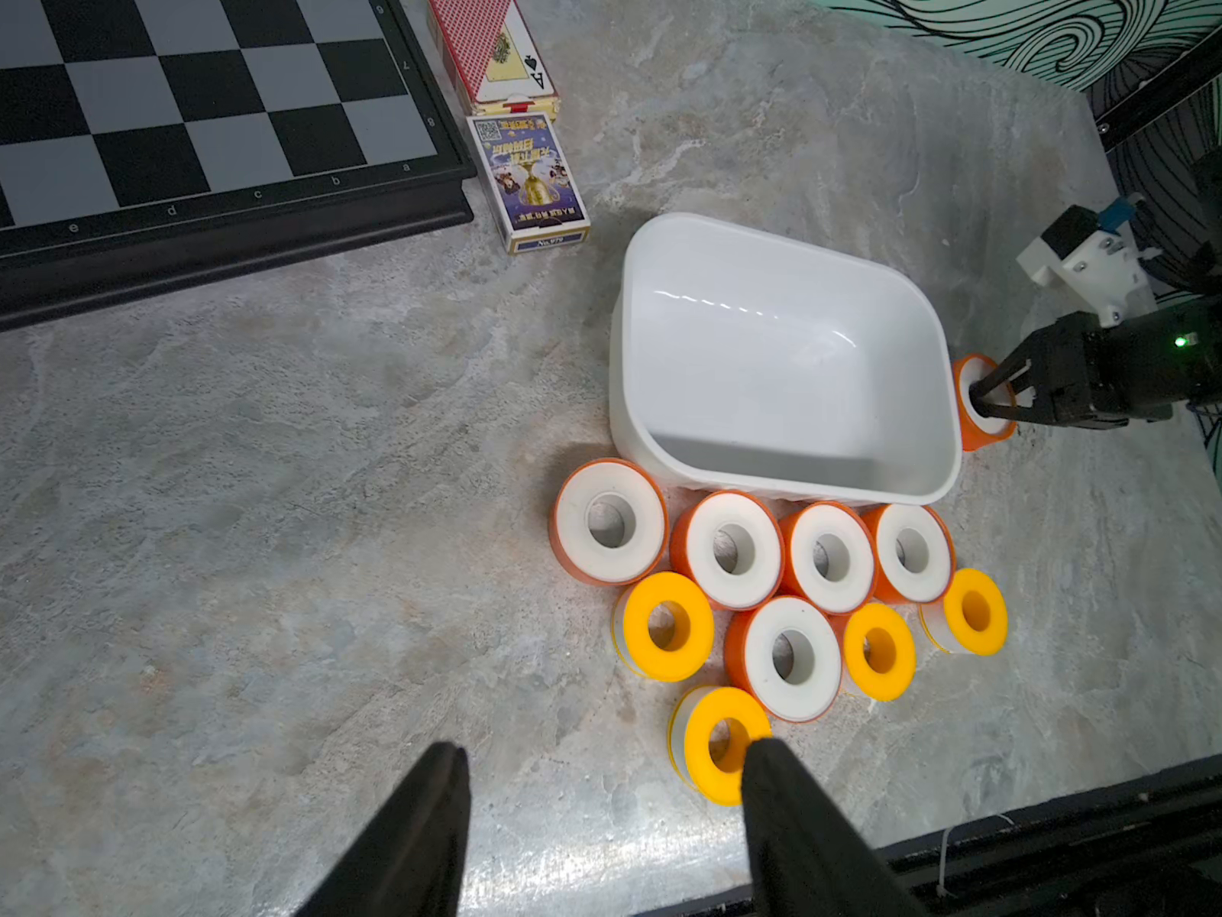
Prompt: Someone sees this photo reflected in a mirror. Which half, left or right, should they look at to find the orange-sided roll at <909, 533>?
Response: left

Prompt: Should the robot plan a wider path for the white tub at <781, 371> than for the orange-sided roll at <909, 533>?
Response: yes

